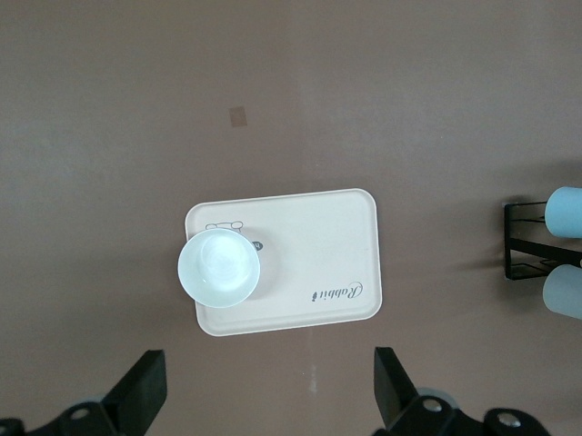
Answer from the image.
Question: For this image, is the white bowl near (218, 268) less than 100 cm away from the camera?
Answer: yes

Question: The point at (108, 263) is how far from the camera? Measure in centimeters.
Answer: 56.2 cm

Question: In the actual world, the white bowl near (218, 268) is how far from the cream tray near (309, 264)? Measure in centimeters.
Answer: 14.7 cm

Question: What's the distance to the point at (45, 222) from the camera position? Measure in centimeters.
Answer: 54.8 cm

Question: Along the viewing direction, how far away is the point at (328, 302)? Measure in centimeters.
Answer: 59.0 cm

